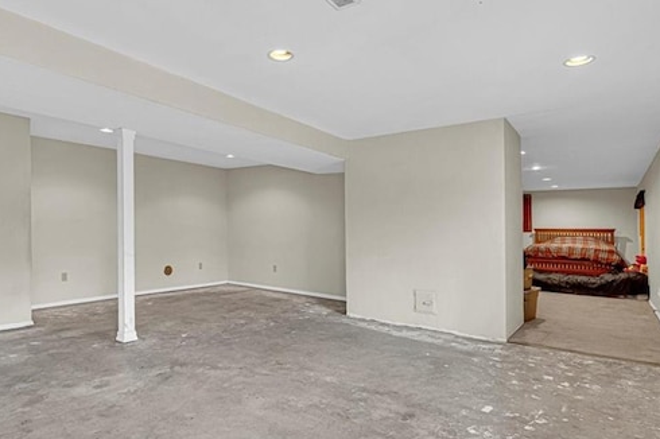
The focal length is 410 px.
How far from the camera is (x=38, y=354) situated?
377 centimetres

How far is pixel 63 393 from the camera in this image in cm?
293

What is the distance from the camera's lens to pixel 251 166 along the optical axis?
833 centimetres

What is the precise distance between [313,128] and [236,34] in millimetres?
2551

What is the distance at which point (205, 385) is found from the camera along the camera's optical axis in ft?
10.4

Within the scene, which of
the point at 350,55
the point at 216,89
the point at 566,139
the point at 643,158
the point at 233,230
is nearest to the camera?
the point at 350,55

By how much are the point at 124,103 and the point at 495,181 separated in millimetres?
3792

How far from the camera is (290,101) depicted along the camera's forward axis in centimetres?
404

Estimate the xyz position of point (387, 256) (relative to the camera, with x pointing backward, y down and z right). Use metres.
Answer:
(-5.43, 0.48, 0.73)

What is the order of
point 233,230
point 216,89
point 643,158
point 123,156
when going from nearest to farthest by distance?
point 216,89 < point 123,156 < point 643,158 < point 233,230

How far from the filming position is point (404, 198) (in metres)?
5.30

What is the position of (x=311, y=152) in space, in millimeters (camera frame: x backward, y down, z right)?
(-5284, -855, -244)

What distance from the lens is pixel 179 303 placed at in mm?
6425

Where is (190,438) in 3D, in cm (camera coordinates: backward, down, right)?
(-238, 130, -83)

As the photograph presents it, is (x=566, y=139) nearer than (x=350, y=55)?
No

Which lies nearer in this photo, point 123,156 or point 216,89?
point 216,89

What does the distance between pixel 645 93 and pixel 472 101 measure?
143cm

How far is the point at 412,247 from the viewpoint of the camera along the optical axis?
5.22 meters

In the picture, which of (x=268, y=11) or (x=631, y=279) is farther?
(x=631, y=279)

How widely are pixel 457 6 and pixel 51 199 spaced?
6.17 meters

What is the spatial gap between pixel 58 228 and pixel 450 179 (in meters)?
5.69

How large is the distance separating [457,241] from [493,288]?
644mm

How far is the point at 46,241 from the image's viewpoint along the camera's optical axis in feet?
19.2
